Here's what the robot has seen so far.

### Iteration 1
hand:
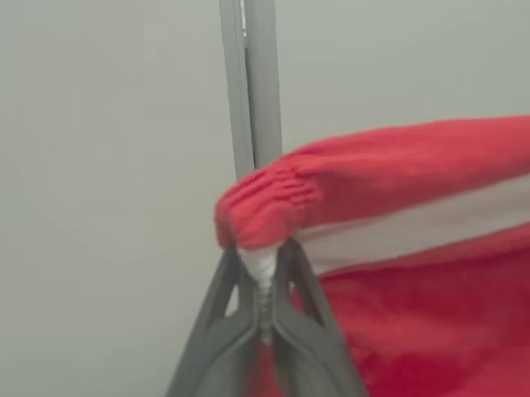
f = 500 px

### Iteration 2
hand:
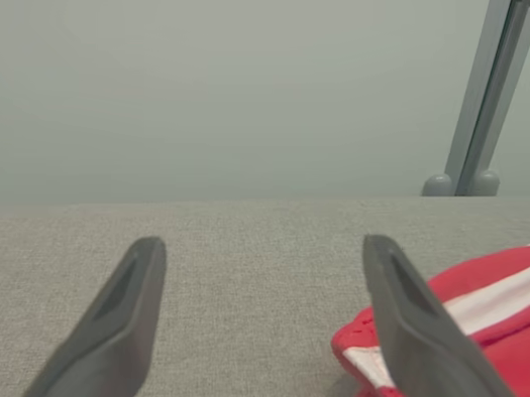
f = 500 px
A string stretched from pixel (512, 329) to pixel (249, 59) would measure 462 millimeters.
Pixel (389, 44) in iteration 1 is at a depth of 748 millimeters.

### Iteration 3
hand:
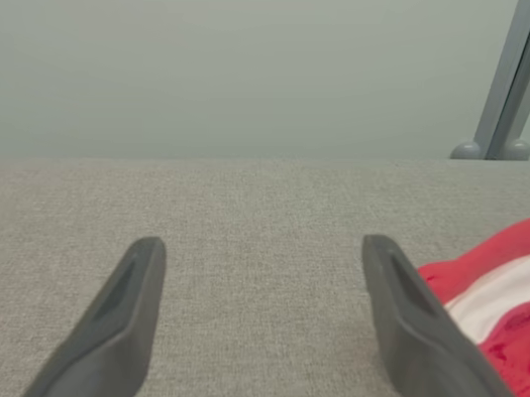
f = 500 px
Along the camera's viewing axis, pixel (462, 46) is 609 millimeters out.
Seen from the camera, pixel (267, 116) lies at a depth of 637 millimeters.
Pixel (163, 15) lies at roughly 562 millimeters from the camera.

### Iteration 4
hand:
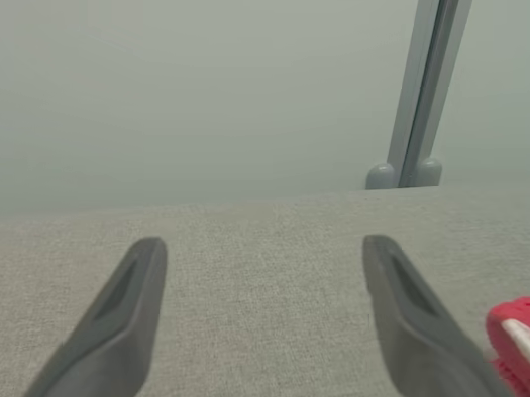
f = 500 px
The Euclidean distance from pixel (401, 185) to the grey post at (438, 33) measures 225 millimeters.
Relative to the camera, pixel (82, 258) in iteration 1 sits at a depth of 597 millimeters.
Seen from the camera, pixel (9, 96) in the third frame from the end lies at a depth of 593 millimeters.

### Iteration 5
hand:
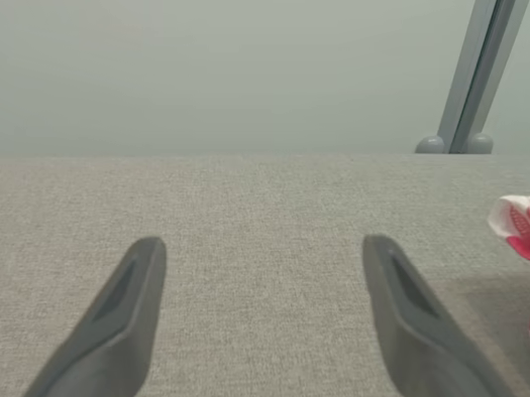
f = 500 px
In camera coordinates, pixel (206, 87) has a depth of 624 millimeters.
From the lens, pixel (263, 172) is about 354 millimeters away.
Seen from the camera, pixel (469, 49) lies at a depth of 641 millimeters.
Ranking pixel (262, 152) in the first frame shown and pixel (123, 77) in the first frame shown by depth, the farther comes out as pixel (262, 152) in the first frame shown.
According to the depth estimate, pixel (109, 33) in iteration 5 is 575 millimeters from the camera.
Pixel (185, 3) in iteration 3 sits 556 millimeters from the camera.
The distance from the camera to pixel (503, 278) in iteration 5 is 254 millimeters.
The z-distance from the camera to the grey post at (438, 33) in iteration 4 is 633 millimeters.
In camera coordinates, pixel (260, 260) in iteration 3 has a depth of 252 millimeters.
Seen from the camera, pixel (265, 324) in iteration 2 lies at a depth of 260 millimeters.
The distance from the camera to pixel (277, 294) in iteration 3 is 232 millimeters.
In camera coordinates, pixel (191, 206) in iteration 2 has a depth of 393 millimeters.
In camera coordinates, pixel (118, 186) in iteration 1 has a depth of 601 millimeters.
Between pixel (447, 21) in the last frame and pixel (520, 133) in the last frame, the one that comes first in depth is pixel (447, 21) in the last frame.
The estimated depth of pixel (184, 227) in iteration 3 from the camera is 279 millimeters.
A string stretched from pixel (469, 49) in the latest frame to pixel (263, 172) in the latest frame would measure 429 millimeters.
